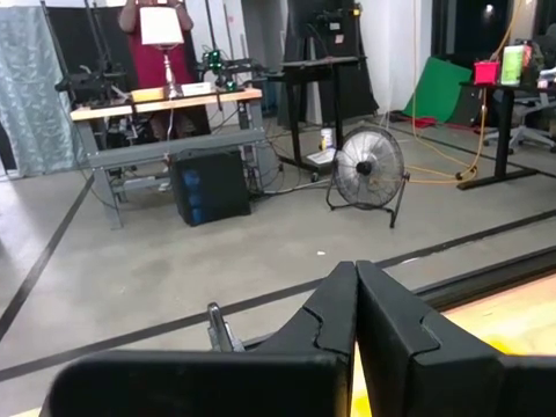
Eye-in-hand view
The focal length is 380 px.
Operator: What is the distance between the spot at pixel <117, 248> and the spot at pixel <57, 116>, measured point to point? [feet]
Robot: 7.2
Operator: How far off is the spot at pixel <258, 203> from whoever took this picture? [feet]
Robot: 9.4
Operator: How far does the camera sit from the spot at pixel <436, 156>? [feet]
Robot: 11.0
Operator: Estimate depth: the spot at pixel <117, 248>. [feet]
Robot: 8.1
